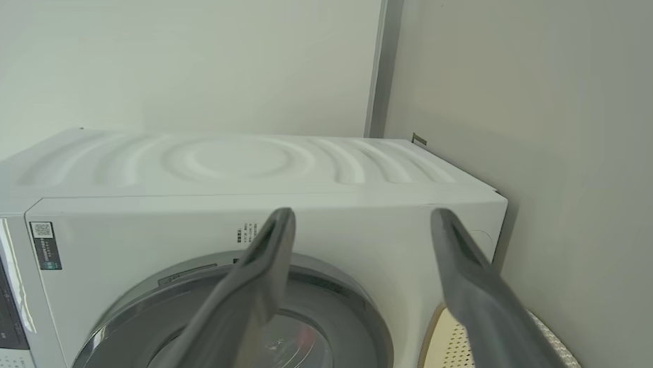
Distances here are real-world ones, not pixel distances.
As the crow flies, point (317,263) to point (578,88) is 44 cm.
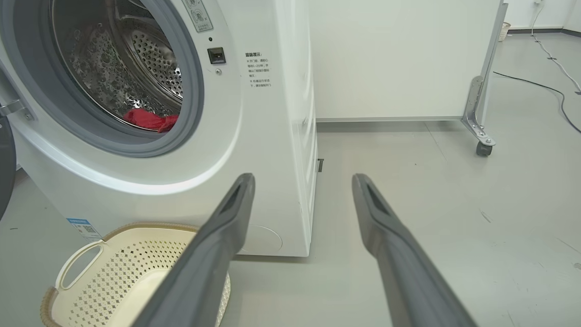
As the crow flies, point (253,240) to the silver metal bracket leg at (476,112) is 91 cm.
